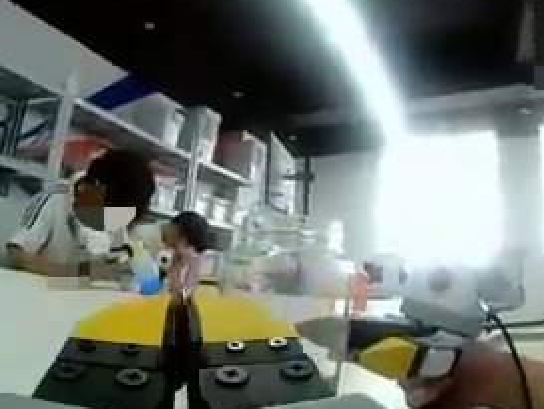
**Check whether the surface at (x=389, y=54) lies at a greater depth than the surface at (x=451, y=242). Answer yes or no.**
No

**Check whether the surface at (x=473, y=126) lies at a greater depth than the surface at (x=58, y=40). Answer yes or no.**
Yes

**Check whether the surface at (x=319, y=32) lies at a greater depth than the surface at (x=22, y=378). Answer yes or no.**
Yes

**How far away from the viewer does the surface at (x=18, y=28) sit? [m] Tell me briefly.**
Estimated at 2.58 m.

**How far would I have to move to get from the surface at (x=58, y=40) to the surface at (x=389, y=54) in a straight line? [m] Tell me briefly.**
About 2.91 m.

